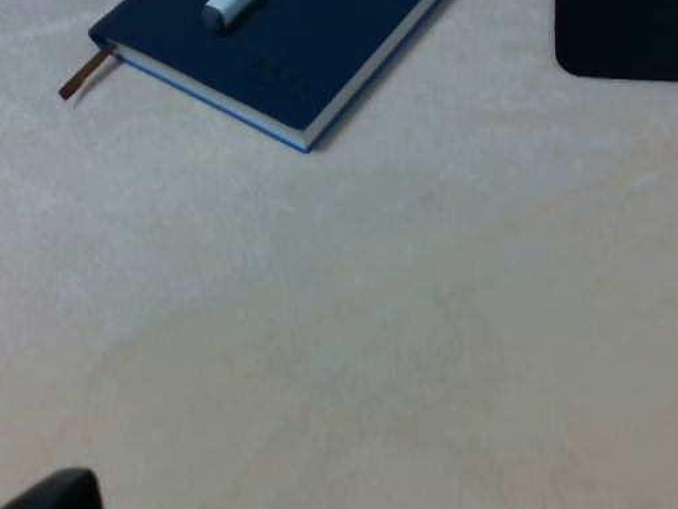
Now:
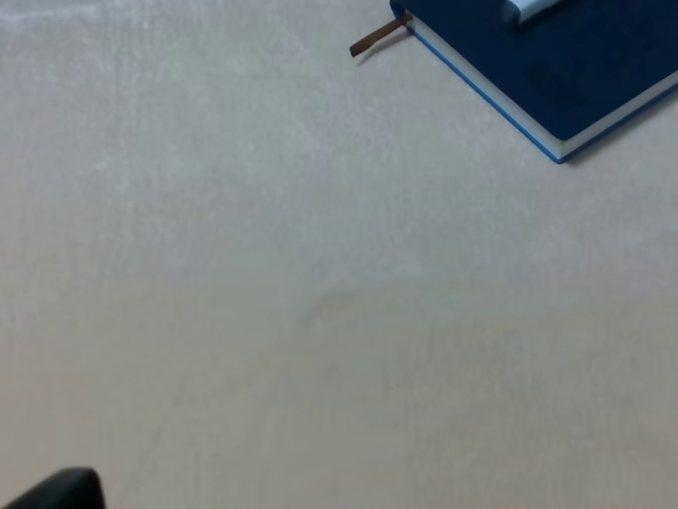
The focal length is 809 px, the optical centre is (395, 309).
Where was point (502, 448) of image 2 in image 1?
[328, 445]
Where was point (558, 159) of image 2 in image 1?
[305, 149]
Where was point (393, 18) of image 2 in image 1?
[97, 50]
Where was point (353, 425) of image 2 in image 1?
[172, 475]
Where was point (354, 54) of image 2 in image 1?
[66, 96]
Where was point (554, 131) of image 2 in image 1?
[291, 123]
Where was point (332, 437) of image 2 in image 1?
[154, 495]
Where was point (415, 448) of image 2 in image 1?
[243, 475]
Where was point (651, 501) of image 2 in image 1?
[478, 447]
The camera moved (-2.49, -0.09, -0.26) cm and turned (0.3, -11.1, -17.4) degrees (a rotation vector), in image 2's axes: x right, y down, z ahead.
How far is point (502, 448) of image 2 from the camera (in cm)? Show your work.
In image 1: (328, 445)
Lens distortion: small
With the camera's turn undone = (328, 445) rotated by (-0.3, 11.1, 17.4) degrees = (444, 446)
Parallax in x = 444 − 502 = -58 px
Pixels from centre = 444 − 395 = 49 px
Depth = (focal length × move right − pixels from centre × move ahead) ÷ parallax = (809 × (-2.49) − 49 × (-0.26)) ÷ (-58) = (-2014.41 − (-12.74)) ÷ (-58) = -2001.67 ÷ (-58) = 34.5 cm
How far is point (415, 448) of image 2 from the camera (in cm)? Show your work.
In image 1: (243, 475)
Lens distortion: small
With the camera's turn undone = (243, 475) rotated by (-0.3, 11.1, 17.4) degrees = (357, 447)
Parallax in x = 357 − 415 = -58 px
Pixels from centre = 357 − 395 = -38 px
Depth = (focal length × move right − pixels from centre × move ahead) ÷ parallax = (809 × (-2.49) − (-38) × (-0.26)) ÷ (-58) = (-2014.41 − 9.88) ÷ (-58) = -2024.29 ÷ (-58) = 34.9 cm
